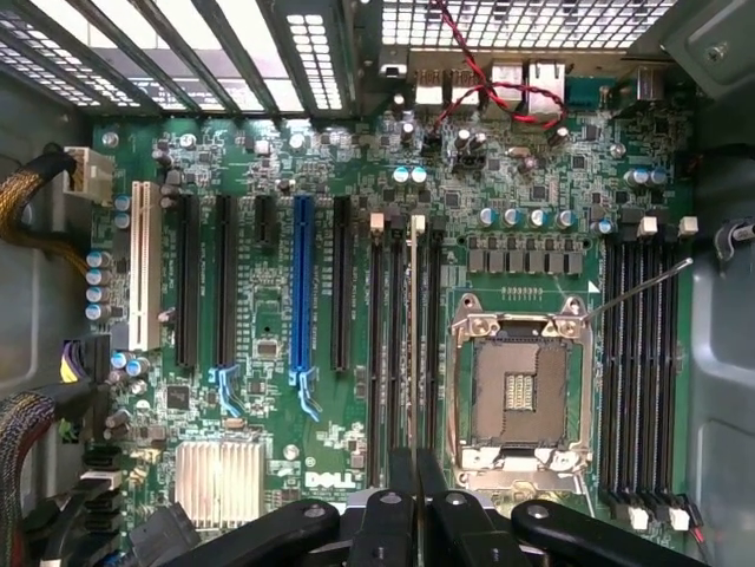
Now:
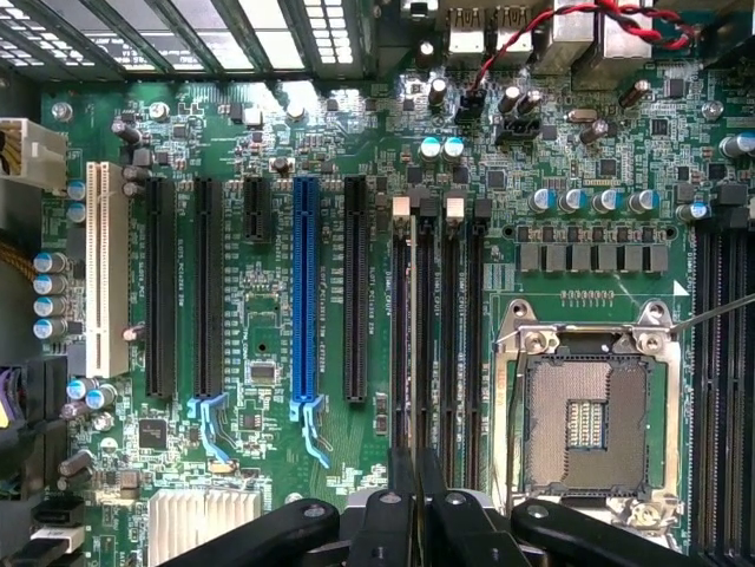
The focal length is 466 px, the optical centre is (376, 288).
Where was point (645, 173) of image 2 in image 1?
[567, 197]
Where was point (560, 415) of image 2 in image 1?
[500, 384]
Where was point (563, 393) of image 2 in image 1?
[502, 367]
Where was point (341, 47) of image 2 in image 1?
[332, 94]
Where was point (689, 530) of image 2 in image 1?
[598, 475]
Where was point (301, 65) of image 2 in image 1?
[301, 108]
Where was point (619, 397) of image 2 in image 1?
[545, 370]
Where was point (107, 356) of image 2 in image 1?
[146, 333]
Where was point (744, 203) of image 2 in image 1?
[639, 223]
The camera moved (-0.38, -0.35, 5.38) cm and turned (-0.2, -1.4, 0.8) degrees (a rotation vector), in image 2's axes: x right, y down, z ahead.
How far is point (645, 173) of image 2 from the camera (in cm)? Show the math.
In image 1: (567, 197)
Lens distortion: small
With the camera's turn undone = (567, 197) rotated by (0.2, 1.4, -0.8) degrees = (579, 192)
Shift in x = 579 - 645 = -66 px
Pixels from centre = 579 - 376 = 203 px
Depth = (focal length × move right - pixels from centre × move ahead) / shift = (466 × (-0.38) - 203 × 5.38) / (-66) = (-177.08 - 1092.14) / (-66) = -1269.22 / (-66) = 19.2 cm
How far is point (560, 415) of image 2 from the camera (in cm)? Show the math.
In image 1: (500, 384)
Lens distortion: small
With the camera's turn undone = (500, 384) rotated by (0.2, 1.4, -0.8) degrees = (514, 381)
Shift in x = 514 - 560 = -46 px
Pixels from centre = 514 - 376 = 138 px
Depth = (focal length × move right - pixels from centre × move ahead) / shift = (466 × (-0.38) - 138 × 5.38) / (-46) = (-177.08 - 742.44) / (-46) = -919.52 / (-46) = 20.0 cm
